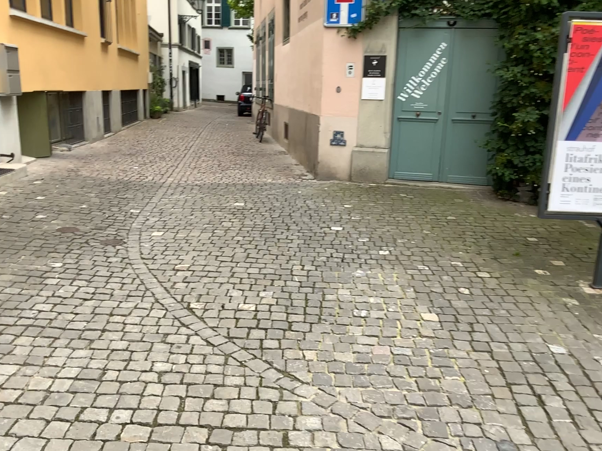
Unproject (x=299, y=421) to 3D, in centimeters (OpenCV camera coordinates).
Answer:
(-1, 86, 244)

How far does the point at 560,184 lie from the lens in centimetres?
397

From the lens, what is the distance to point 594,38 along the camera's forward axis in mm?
3703

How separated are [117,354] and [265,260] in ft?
5.89

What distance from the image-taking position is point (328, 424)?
243 cm

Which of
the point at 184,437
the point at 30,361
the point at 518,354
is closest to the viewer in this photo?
the point at 184,437

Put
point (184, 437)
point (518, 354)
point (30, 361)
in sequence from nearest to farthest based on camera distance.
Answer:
1. point (184, 437)
2. point (30, 361)
3. point (518, 354)

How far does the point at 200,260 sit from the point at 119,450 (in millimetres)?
2387

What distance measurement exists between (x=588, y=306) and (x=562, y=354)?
0.84 metres

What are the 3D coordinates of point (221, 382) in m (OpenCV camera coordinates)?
(-0.39, 0.77, 2.70)

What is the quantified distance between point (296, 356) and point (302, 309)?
24.2 inches

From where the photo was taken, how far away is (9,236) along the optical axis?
4.63m

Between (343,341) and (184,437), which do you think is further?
(343,341)

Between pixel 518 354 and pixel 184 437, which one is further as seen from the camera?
pixel 518 354

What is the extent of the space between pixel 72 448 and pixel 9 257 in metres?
2.47

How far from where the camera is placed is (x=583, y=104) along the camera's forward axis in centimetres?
381

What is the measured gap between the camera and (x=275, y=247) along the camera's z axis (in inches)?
190

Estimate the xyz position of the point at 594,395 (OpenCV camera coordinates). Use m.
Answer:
(1.46, 0.85, 2.78)

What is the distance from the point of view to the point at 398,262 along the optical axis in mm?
4533

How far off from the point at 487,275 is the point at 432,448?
225 centimetres

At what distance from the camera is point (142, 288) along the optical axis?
3.81 m

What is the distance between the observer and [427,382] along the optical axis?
9.26 ft
